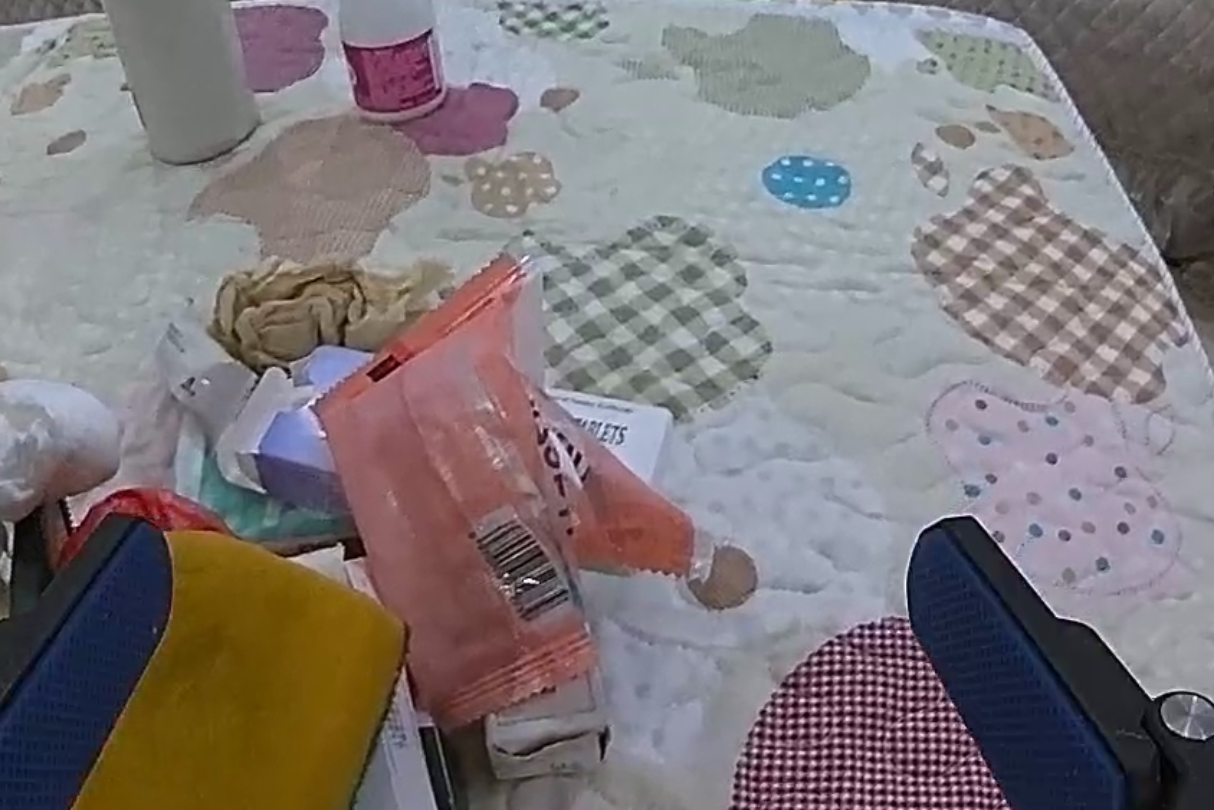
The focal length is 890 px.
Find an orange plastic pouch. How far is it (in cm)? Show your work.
Pixel: (476, 492)
Edge pixels: (415, 322), (536, 693)
Span in the image = √((536 - 415)² + (693 - 322)²) = 390 px
True span ≈ 9.7 cm
Distance from the camera = focal length · true span / span in the image = 890 · 9.7 / 390 = 22.1 cm
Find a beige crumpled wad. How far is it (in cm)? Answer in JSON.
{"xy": [304, 305], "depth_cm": 29.9}
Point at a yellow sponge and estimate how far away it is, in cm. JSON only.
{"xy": [232, 751], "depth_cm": 15.1}
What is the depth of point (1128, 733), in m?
0.061
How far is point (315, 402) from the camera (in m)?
0.241
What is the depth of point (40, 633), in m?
0.081
